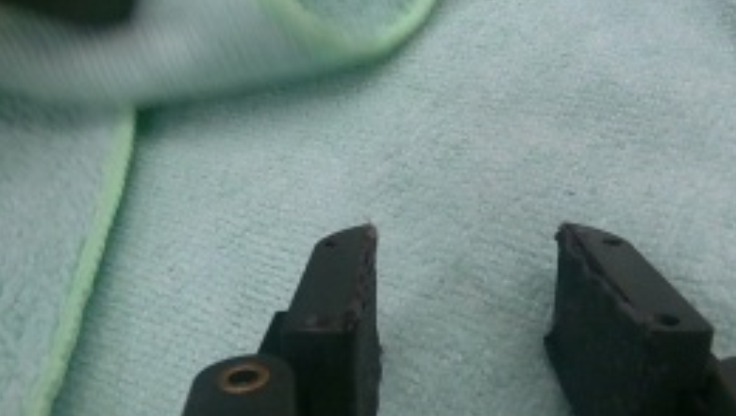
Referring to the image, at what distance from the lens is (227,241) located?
130 mm

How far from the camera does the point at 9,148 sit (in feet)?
0.53

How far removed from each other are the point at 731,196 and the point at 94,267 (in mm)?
127

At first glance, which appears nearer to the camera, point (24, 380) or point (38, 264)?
point (24, 380)

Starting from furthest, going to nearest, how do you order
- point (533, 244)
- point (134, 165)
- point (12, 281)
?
1. point (134, 165)
2. point (12, 281)
3. point (533, 244)

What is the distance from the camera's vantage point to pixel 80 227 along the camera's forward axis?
0.14 metres

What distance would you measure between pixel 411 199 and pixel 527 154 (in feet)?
0.09

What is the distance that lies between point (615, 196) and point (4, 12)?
145mm

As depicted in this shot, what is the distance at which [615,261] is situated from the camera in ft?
0.27

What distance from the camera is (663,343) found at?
0.07 metres

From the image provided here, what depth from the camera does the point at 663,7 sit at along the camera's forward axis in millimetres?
147

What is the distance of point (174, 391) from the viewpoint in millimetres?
104

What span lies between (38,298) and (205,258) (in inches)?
1.27

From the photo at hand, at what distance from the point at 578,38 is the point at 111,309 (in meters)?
0.12

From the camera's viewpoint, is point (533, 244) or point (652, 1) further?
point (652, 1)

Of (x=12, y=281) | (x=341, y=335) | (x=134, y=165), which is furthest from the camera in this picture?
(x=134, y=165)

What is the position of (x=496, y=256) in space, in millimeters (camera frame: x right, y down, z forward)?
(24, 9, 111)

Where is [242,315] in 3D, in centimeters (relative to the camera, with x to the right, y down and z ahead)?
(-2.2, 2.0, 11.2)

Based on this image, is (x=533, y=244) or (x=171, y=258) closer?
(x=533, y=244)

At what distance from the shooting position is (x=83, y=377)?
11.5 cm

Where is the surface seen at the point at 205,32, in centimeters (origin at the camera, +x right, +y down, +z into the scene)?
(-3.8, -4.2, 15.2)

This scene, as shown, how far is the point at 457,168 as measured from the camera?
133 mm

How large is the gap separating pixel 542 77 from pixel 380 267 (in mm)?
63
